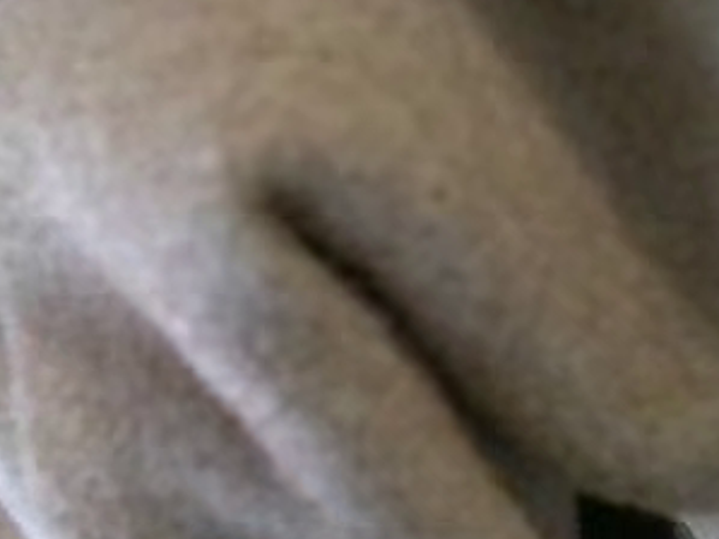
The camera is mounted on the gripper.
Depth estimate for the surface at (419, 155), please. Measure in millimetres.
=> 60 millimetres or so.
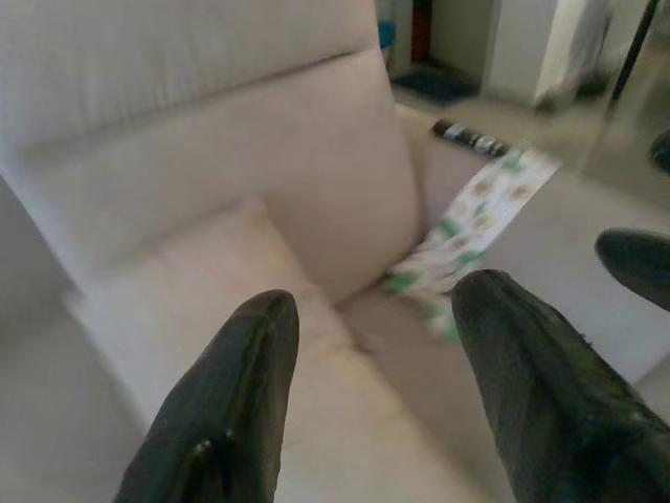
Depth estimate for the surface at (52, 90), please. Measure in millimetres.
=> 442 millimetres or so.
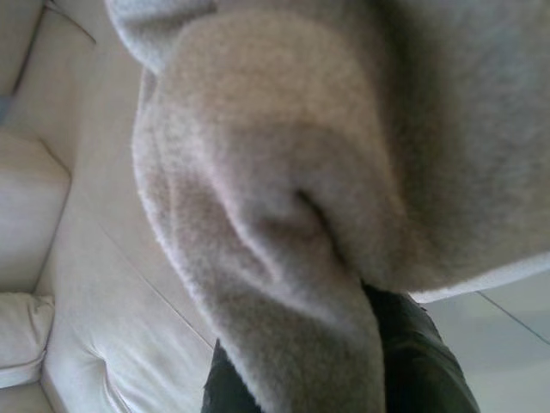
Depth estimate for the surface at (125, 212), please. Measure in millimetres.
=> 639 millimetres or so.
